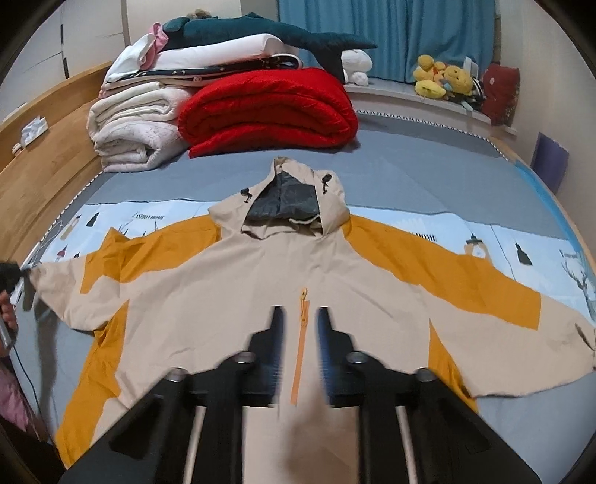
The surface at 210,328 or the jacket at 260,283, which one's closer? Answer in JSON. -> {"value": "surface at 210,328"}
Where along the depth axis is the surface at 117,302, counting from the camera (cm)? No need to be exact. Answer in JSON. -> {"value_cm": 30}
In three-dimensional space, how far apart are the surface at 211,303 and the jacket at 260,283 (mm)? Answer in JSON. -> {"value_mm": 80}
